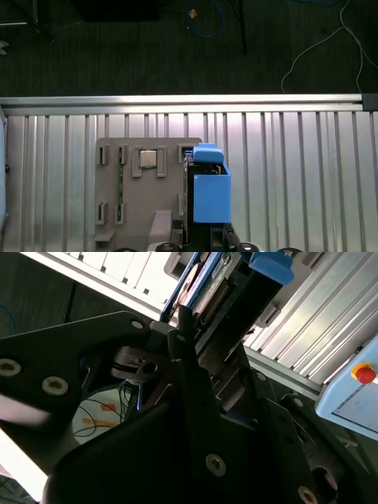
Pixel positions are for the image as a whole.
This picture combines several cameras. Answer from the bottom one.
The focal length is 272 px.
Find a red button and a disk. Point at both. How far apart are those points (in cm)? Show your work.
Red button: pixel (366, 373), depth ≈ 46.5 cm
Disk: pixel (229, 274), depth ≈ 12.9 cm
Offset across the image ≈ 30.3 cm
Depth offset = 46.5 − 12.9 = 33.6 cm
Straight-line distance = √(offset across the image² + depth offset²) = √(30.3² + 33.6²) = 45.2 cm
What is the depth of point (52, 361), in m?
0.08
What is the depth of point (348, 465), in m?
0.10
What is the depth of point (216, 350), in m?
0.13
